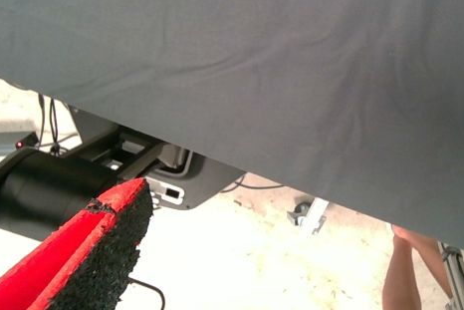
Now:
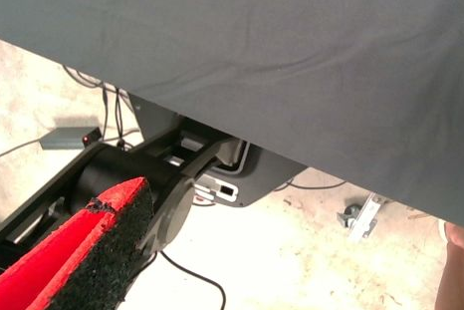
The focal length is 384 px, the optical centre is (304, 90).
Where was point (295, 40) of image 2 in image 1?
[211, 42]
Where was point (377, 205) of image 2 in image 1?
[326, 202]
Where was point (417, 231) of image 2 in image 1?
[365, 226]
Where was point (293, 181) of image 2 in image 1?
[242, 182]
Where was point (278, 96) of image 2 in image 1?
[197, 97]
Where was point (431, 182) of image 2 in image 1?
[349, 178]
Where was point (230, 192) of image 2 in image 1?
[176, 195]
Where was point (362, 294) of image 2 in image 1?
[315, 290]
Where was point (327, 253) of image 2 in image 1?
[278, 252]
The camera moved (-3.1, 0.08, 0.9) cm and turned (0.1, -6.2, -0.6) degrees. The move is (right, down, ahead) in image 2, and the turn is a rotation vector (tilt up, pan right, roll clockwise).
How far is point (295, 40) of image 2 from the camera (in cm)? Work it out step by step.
In image 1: (211, 42)
Lens distortion: small
Without the rotation = (211, 42) rotated by (-0.1, 6.2, 0.6) degrees = (255, 43)
Shift in x = 255 - 295 = -40 px
Pixels from centre = 255 - 304 = -49 px
Depth = (focal length * move right - pixels from centre * move ahead) / shift = (384 * (-3.1) - (-49) * 0.9) / (-40) = (-1190.4 - (-44.1)) / (-40) = -1146.3 / (-40) = 28.7 cm
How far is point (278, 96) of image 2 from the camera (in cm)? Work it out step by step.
In image 1: (197, 97)
Lens distortion: small
Without the rotation = (197, 97) rotated by (-0.1, 6.2, 0.6) degrees = (241, 97)
Shift in x = 241 - 278 = -37 px
Pixels from centre = 241 - 304 = -63 px
Depth = (focal length * move right - pixels from centre * move ahead) / shift = (384 * (-3.1) - (-63) * 0.9) / (-37) = (-1190.4 - (-56.7)) / (-37) = -1133.7 / (-37) = 30.6 cm
